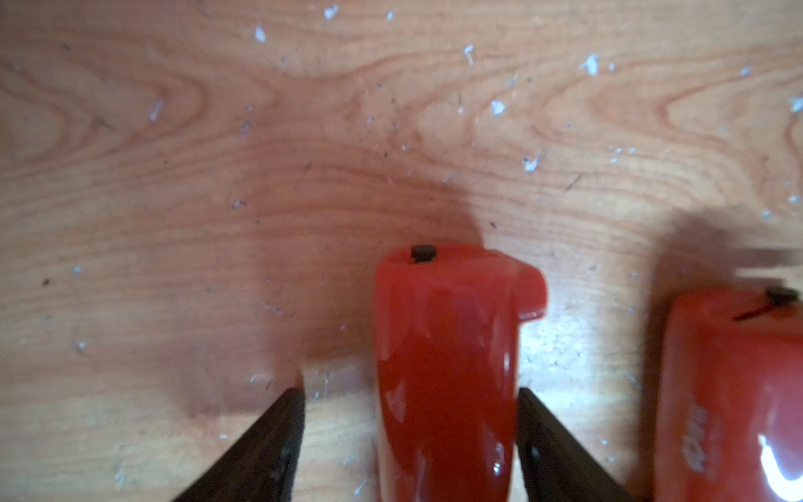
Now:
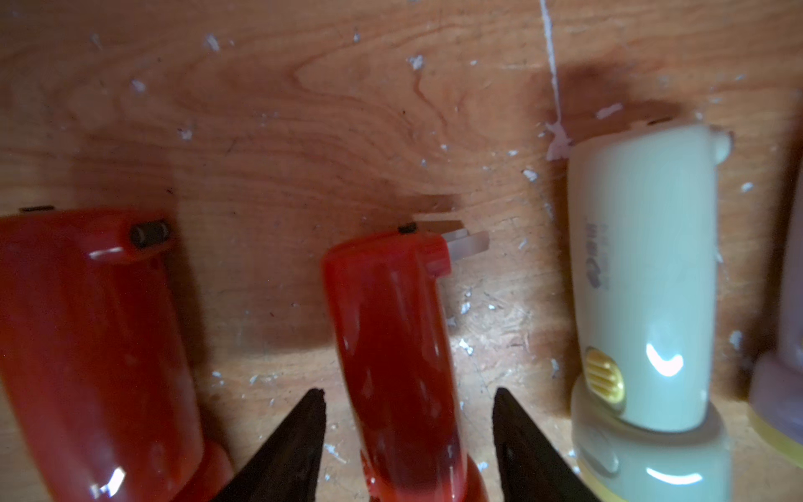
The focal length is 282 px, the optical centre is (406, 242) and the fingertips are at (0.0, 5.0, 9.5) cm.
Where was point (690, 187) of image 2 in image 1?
out of view
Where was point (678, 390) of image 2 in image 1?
out of view
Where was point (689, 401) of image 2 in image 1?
out of view
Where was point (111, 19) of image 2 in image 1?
[492, 32]
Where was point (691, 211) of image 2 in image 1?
out of view
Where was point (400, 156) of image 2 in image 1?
[744, 206]
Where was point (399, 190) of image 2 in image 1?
[730, 242]
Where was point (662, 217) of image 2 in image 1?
out of view
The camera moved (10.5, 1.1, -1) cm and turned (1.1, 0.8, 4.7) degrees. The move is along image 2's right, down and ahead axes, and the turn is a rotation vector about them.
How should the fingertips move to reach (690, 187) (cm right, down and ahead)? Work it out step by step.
Same point in image 1: out of view, so can't triangulate
Depth ≈ 8.1 cm
Right of the camera = (x − centre x) × depth / focal length = (690 − 406) × 8.1 / 282 = 8.2 cm
Down from the camera = (y − centre y) × depth / focal length = (187 − 242) × 8.1 / 282 = -1.6 cm
Offset = (right, down, depth) − fingertips = (8.2, -1.6, 8.1) − (0.0, 5.0, 9.5) = (8.2, -6.6, -1.4) cm
Would the fingertips close on that exact spot? no
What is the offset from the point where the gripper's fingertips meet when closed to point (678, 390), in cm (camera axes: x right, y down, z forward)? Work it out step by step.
Same point in image 1: out of view, so can't triangulate
Depth ≈ 8.9 cm
Right of the camera ≈ 8.6 cm
Down from the camera ≈ 4.4 cm
Offset = (right, down, depth) − fingertips = (8.6, 4.4, 8.9) − (0.0, 5.0, 9.5) = (8.6, -0.6, -0.6) cm
Would the fingertips close on that exact spot? no
